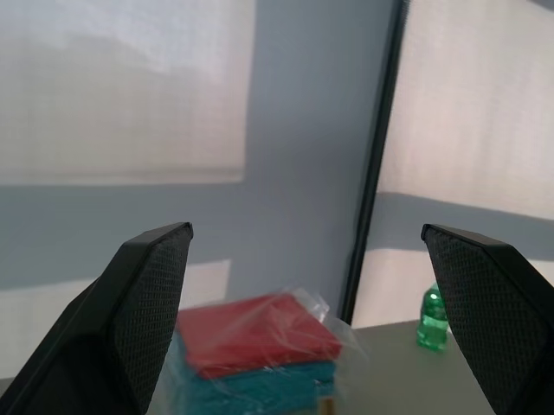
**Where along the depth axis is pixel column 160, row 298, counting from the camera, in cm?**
7.9 centimetres

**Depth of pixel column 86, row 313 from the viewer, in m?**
0.061 metres

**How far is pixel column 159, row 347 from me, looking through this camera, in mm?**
79 millimetres

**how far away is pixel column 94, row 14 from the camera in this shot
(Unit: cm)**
60.3 centimetres

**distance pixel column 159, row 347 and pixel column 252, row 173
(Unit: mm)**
730 millimetres

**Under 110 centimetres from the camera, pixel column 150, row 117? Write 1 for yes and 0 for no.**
1

